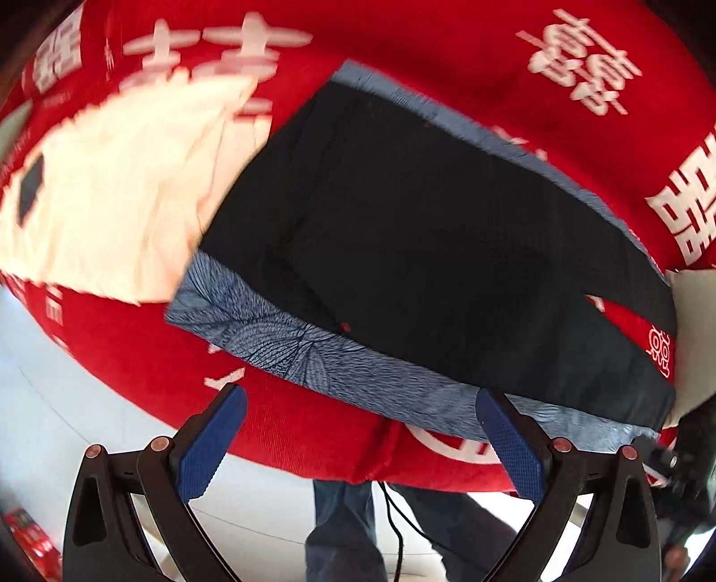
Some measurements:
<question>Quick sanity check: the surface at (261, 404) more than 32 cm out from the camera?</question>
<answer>No</answer>
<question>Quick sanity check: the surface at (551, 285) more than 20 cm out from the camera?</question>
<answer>Yes</answer>
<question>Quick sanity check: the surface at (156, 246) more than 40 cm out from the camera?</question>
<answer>No</answer>
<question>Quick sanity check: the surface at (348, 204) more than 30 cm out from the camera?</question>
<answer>No</answer>
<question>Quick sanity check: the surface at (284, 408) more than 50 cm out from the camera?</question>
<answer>No</answer>
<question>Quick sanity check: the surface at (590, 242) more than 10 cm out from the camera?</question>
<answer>Yes</answer>
